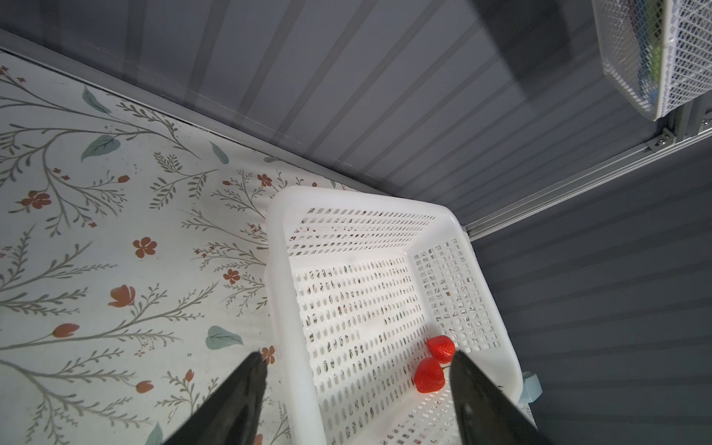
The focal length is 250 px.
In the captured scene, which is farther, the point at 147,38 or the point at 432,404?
the point at 432,404

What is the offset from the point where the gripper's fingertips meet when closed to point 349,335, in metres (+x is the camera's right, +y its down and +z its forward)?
(-0.008, 0.081, 0.216)

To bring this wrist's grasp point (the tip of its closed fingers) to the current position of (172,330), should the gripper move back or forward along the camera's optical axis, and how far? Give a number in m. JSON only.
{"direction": "forward", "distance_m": 0.108}

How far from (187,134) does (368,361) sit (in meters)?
0.328

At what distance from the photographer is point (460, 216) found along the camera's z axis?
2.382ft

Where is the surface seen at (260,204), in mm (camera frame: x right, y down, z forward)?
(-116, -20, 305)

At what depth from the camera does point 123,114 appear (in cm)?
24.2

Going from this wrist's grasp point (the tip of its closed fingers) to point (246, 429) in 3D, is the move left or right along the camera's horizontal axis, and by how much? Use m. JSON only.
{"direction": "left", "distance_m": 0.036}

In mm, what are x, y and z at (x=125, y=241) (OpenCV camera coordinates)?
(-190, 15, 206)

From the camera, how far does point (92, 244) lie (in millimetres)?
192

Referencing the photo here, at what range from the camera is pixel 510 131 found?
44.2cm

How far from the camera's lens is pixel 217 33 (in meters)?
0.253

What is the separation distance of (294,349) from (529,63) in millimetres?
423

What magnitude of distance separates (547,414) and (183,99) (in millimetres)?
915

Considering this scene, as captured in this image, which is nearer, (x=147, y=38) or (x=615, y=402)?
(x=147, y=38)

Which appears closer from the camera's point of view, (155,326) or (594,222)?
(155,326)

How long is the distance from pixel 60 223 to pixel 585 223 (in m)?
0.877

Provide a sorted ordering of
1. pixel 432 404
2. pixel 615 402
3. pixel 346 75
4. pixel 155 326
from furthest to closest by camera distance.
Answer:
pixel 615 402 → pixel 432 404 → pixel 346 75 → pixel 155 326

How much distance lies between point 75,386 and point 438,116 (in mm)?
461

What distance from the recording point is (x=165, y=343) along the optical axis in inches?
7.78

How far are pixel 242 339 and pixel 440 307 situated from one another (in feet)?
0.986

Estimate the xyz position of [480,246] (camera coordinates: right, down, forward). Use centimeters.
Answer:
(38.9, 7.1, 77.8)

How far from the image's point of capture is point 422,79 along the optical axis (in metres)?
0.332

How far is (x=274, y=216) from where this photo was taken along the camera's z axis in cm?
19.7

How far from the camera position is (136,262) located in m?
0.205

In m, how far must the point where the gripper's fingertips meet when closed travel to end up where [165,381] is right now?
0.182

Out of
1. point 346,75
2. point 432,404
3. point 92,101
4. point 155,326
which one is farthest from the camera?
point 432,404
